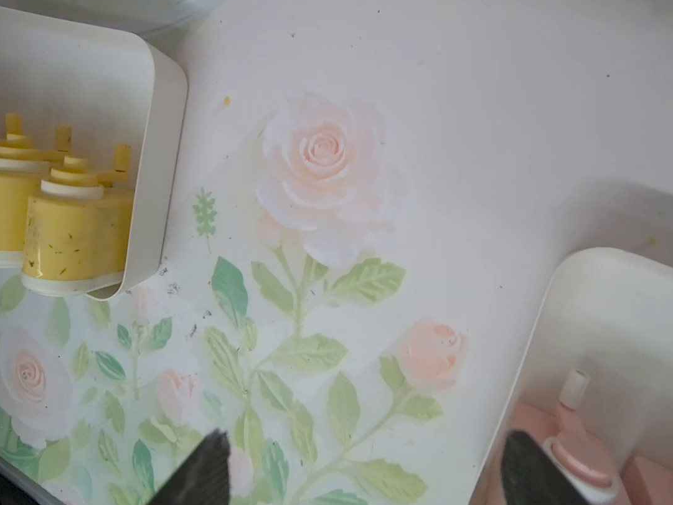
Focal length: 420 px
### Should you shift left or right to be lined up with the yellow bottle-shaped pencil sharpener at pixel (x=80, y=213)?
left

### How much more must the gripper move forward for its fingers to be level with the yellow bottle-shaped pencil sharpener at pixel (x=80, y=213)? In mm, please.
roughly 183mm

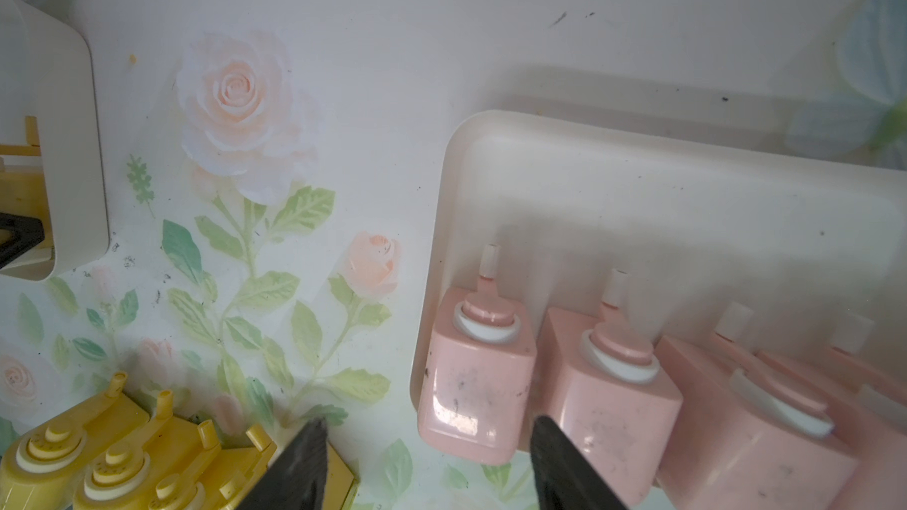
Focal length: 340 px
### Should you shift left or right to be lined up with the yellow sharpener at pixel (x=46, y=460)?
left

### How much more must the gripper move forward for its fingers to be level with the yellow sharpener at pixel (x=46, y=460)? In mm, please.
roughly 87mm

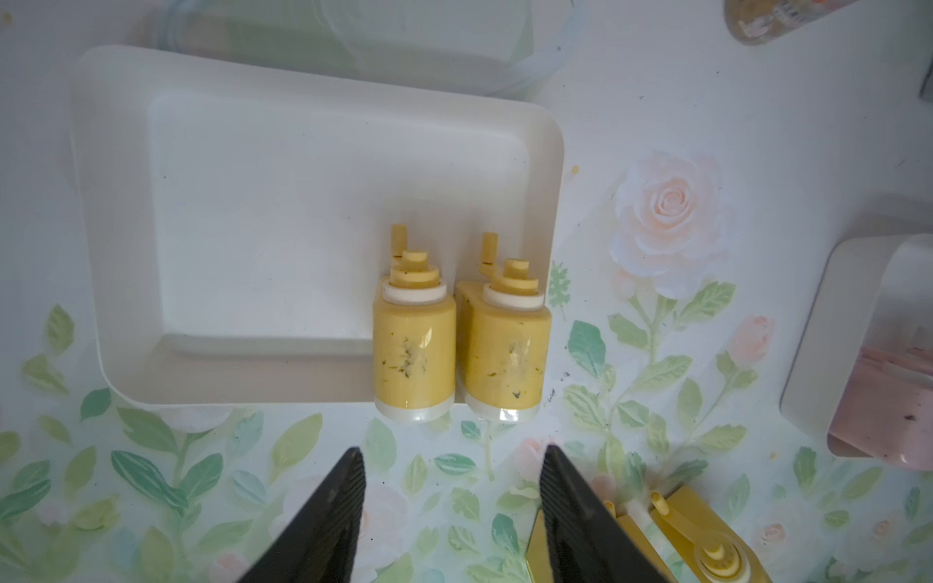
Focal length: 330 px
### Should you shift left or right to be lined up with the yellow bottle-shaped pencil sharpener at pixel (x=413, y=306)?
left

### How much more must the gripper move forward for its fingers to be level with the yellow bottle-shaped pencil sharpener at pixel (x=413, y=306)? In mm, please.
roughly 82mm

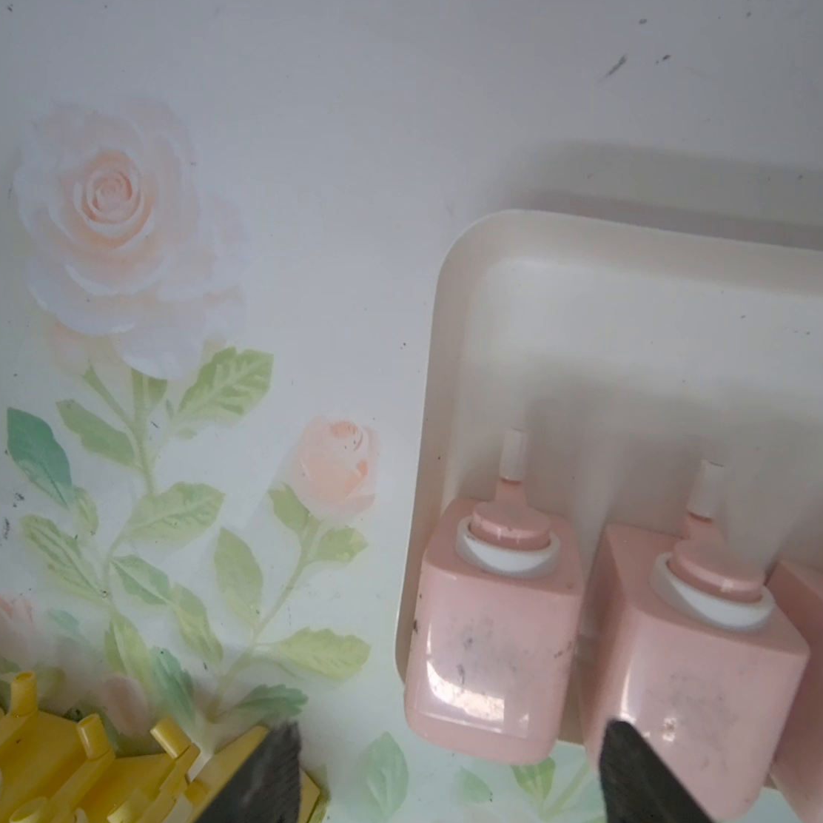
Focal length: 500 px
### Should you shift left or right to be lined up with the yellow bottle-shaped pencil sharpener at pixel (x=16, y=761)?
left

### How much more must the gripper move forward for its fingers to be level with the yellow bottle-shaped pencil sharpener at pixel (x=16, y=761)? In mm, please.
roughly 102mm

